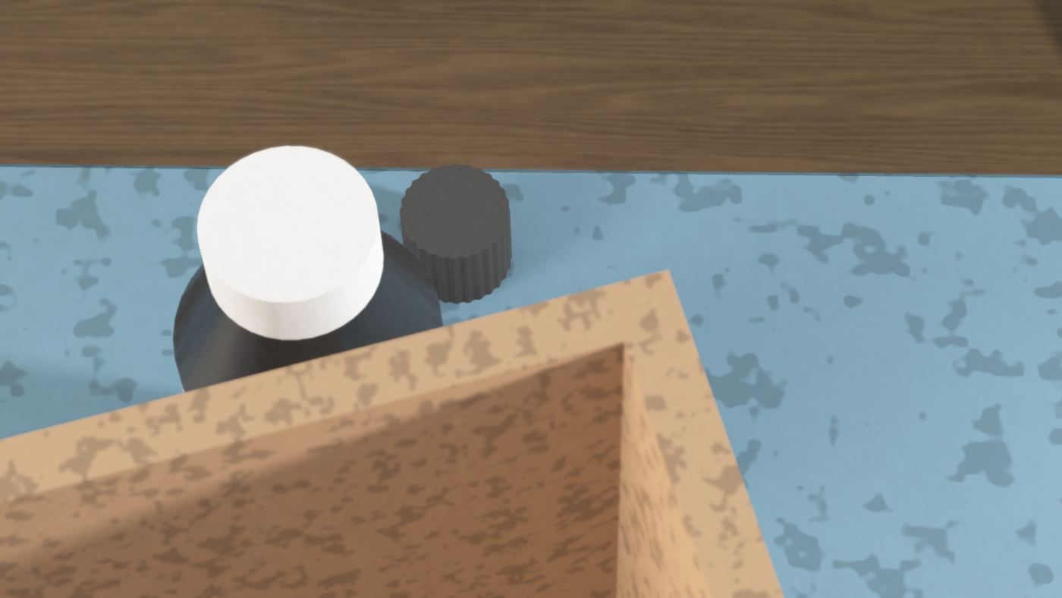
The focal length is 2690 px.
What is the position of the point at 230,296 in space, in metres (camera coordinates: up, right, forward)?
(0.000, -0.050, 0.443)

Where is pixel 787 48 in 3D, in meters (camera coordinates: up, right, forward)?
(0.126, 0.129, 1.359)

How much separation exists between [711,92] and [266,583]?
39.73 inches

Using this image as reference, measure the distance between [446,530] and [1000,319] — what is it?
0.25 metres

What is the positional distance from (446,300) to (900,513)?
0.351 feet

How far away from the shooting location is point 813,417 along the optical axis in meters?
0.57

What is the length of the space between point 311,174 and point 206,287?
0.03m

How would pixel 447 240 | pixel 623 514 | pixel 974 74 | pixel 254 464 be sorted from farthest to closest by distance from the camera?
pixel 974 74 → pixel 447 240 → pixel 623 514 → pixel 254 464

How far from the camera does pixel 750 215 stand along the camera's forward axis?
59.0cm

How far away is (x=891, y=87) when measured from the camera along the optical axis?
4.418ft

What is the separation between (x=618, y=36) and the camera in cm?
136.4

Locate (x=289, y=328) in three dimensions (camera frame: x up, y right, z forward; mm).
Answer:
(-5, -40, 446)

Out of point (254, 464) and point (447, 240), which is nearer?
point (254, 464)

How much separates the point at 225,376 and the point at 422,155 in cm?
87.4

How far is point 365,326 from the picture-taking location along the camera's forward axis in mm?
456

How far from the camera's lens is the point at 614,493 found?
36.2 centimetres

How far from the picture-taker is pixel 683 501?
1.029ft

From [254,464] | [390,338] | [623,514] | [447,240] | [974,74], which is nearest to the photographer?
[254,464]

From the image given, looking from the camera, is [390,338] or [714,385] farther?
[714,385]

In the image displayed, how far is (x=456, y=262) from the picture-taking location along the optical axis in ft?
1.85

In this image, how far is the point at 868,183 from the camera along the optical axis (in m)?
0.59

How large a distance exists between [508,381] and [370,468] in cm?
2.3
